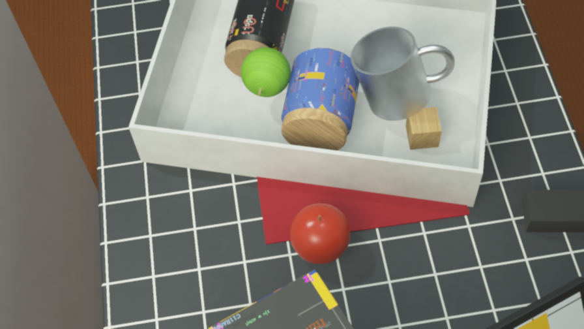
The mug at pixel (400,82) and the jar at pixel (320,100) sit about ninety-three millimetres from each other.
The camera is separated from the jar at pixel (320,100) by nine hundred sixty-two millimetres.
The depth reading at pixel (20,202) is one thousand one hundred fifty-six millimetres.
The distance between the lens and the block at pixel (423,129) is nine hundred ninety-three millimetres.
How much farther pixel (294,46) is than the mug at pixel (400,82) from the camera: one hundred fifty-four millimetres.
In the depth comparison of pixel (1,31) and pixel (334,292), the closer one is pixel (334,292).
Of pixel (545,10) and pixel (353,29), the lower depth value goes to pixel (353,29).
